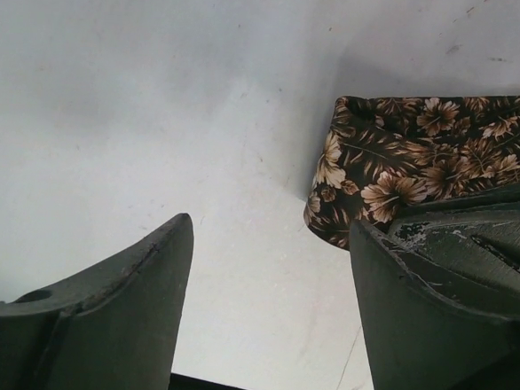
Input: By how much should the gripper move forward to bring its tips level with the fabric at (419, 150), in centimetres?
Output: 3.8cm
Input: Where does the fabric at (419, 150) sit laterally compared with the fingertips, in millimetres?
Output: right by 67mm
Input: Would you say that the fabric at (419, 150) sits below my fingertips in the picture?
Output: no
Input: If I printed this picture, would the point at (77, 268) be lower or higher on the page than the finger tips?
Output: lower
